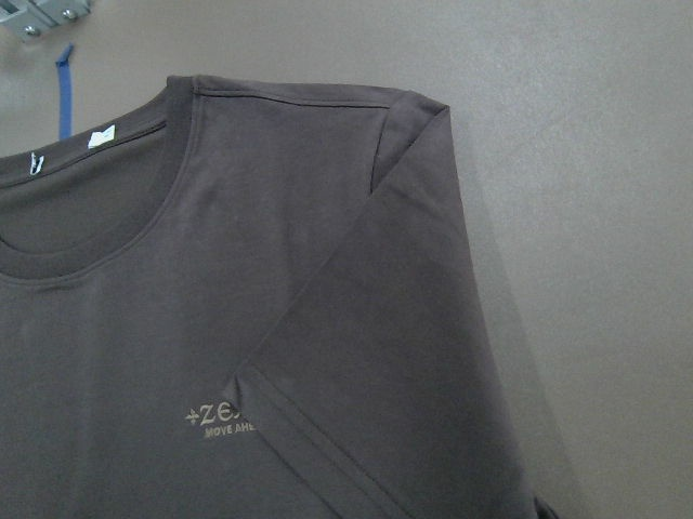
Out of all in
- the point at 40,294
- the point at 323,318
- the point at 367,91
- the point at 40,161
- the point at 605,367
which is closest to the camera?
the point at 605,367

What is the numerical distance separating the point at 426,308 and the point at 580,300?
0.070 m

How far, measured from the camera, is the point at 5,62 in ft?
1.236

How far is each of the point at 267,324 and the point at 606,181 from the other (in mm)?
182

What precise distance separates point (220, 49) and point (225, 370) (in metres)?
0.204

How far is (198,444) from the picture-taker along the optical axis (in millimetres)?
258

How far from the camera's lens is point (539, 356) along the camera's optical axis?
22.6 centimetres

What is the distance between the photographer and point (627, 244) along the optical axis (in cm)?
22.7

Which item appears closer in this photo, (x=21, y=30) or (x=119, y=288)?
(x=119, y=288)

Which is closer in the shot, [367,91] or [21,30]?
[367,91]

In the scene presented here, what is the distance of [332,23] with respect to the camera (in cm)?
30.3

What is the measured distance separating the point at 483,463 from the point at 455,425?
0.019 meters

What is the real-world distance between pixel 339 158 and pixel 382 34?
0.264 ft

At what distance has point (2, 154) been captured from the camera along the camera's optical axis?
1.165 ft

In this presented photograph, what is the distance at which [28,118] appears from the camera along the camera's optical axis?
0.356m

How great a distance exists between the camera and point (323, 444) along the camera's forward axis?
240 mm

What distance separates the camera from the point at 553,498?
0.210m

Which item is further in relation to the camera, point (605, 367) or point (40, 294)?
point (40, 294)

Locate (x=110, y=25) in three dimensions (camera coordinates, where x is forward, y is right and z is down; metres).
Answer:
(0.356, -0.169, -0.166)

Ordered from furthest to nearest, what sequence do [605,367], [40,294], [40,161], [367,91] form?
1. [40,161]
2. [40,294]
3. [367,91]
4. [605,367]

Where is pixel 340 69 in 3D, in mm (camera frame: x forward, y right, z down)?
(294, -4, -111)

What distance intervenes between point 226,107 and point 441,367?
0.201m

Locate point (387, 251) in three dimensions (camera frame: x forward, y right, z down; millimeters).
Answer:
(256, 20, -3)
